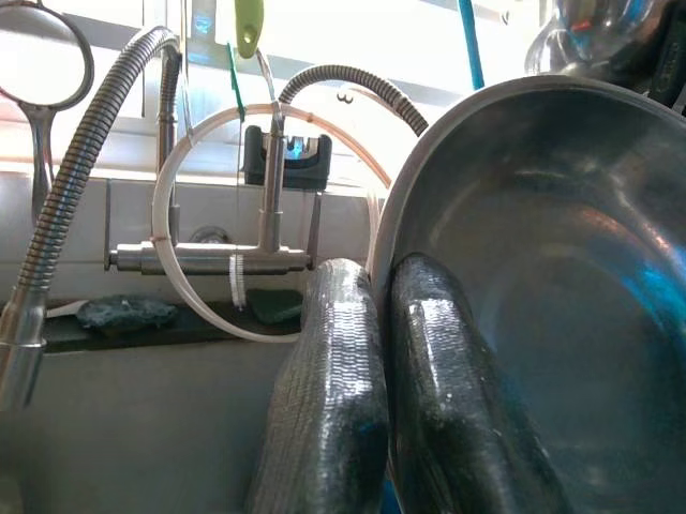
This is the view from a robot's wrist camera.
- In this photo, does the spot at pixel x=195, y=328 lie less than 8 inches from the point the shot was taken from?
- No.
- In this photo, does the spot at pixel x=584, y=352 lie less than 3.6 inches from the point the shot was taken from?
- No.
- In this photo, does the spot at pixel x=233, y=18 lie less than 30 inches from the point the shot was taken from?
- Yes.
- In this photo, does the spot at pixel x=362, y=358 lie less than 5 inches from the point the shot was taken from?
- Yes.
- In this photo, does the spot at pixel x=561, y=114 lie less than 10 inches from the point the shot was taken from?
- Yes.
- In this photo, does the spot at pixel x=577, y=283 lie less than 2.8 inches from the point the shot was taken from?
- No.
